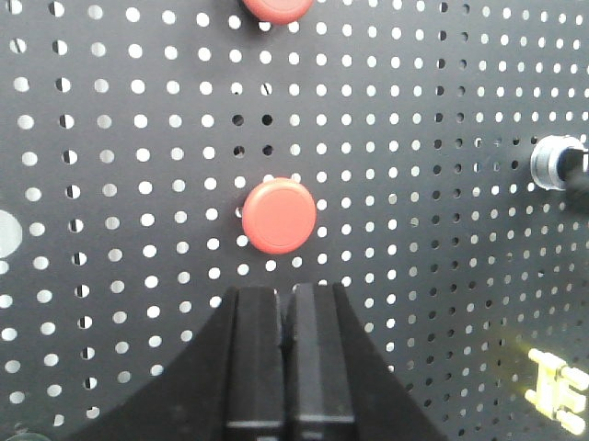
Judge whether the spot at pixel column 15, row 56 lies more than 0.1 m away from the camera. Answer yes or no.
yes
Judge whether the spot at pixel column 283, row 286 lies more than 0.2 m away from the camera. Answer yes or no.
yes
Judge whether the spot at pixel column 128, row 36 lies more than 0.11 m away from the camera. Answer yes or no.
yes
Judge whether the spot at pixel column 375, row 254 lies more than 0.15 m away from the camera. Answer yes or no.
yes
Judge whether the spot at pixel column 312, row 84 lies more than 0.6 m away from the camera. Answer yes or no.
no
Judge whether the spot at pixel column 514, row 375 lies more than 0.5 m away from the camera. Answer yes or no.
no
